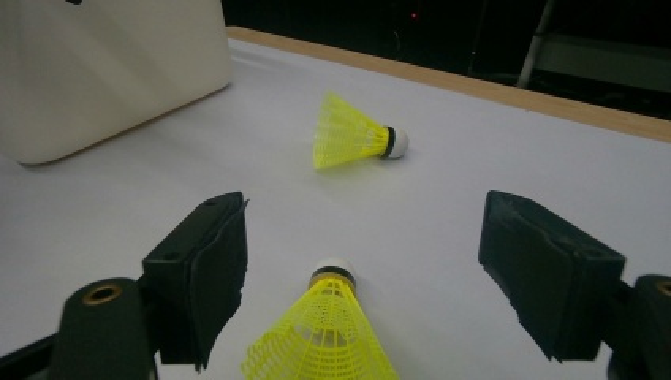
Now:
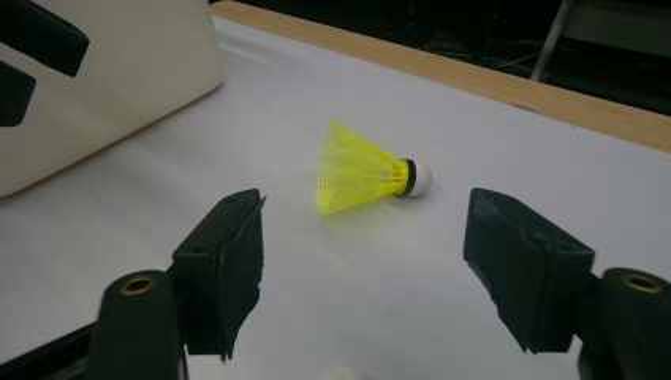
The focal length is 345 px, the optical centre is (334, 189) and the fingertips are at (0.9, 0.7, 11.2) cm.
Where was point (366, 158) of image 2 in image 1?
[354, 124]
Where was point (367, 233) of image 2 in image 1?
[355, 184]
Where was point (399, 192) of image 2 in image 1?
[381, 152]
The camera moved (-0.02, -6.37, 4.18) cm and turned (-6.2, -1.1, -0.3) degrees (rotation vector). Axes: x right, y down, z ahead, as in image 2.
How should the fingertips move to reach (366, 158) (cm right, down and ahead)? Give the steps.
Match in image 1: (354, 124)
Lens distortion: small
Without the rotation = (354, 124) rotated by (6.2, 1.1, 0.3) degrees = (362, 84)
Disparity in y = 84 − 158 = -74 px
Pixels from centre = 84 − 189 = -105 px
Depth = (focal length × move down − pixels from centre × move ahead) / disparity = (345 × (-6.37) − (-105) × 4.18) / (-74) = (-2197.65 − (-438.9)) / (-74) = -1758.75 / (-74) = 23.8 cm
Right of the camera = (x − centre x) × depth / focal length = (366 − 334) × 23.8 / 345 = 2.2 cm
Down from the camera = (y − centre y) × depth / focal length = (158 − 189) × 23.8 / 345 = -2.1 cm
From the fingertips = (right, down, depth) − fingertips = (2.2, -2.1, 23.8) − (0.9, 0.7, 11.2) = (1.3, -2.8, 12.6) cm
If I closed now, would that point be between the fingertips? no
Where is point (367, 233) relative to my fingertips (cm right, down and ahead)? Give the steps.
Match in image 1: (355, 184)
Lens distortion: small
Without the rotation = (355, 184) rotated by (6.2, 1.1, 0.3) degrees = (362, 147)
Disparity in y = 147 − 233 = -86 px
Pixels from centre = 147 − 189 = -42 px
Depth = (focal length × move down − pixels from centre × move ahead) / disparity = (345 × (-6.37) − (-42) × 4.18) / (-86) = (-2197.65 − (-175.56)) / (-86) = -2022.09 / (-86) = 23.5 cm
Right of the camera = (x − centre x) × depth / focal length = (367 − 334) × 23.5 / 345 = 2.2 cm
Down from the camera = (y − centre y) × depth / focal length = (233 − 189) × 23.5 / 345 = 3.0 cm
From the fingertips = (right, down, depth) − fingertips = (2.2, 3.0, 23.5) − (0.9, 0.7, 11.2) = (1.3, 2.3, 12.3) cm
If I closed now, would that point be between the fingertips? no
